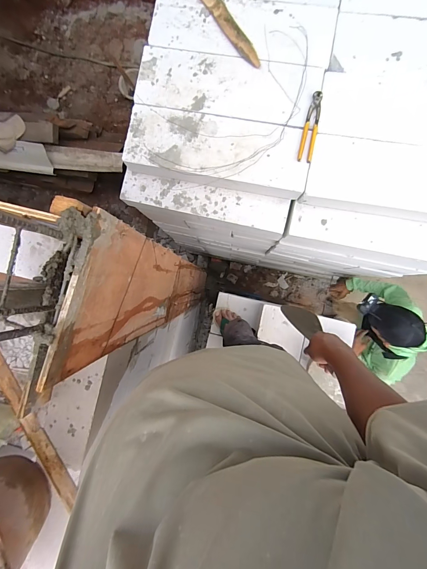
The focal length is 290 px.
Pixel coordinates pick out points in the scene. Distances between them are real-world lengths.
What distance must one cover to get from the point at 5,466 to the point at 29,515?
3.74 inches

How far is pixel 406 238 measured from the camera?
38.48 inches

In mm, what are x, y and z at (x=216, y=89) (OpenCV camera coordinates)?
(7, -631, 891)

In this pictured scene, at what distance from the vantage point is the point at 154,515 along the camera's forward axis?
25.1 centimetres

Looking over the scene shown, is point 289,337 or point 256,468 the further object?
point 289,337

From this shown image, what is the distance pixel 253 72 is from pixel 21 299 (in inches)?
36.64

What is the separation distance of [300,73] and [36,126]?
5.710 ft

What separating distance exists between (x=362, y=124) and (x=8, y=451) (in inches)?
110.41

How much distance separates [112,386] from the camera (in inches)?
26.12

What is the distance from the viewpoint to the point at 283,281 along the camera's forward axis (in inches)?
103.48

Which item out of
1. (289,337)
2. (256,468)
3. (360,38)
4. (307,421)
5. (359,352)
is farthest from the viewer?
(359,352)

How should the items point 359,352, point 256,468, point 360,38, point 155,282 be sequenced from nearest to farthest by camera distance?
point 256,468 → point 155,282 → point 360,38 → point 359,352

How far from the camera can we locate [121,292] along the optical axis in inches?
21.36

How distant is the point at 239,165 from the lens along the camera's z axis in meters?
0.90

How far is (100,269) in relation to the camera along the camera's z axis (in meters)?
0.42

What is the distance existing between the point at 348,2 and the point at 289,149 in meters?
0.50

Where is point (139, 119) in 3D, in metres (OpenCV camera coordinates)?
(-0.243, -0.542, 0.905)

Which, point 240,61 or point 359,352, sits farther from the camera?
point 359,352

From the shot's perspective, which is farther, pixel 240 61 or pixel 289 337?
pixel 289 337

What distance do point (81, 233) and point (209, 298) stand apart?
83.57 inches

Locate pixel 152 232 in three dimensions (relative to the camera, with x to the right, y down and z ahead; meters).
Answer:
(-0.513, -0.445, 2.373)

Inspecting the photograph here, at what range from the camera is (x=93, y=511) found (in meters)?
0.28

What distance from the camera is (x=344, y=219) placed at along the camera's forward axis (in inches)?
38.52
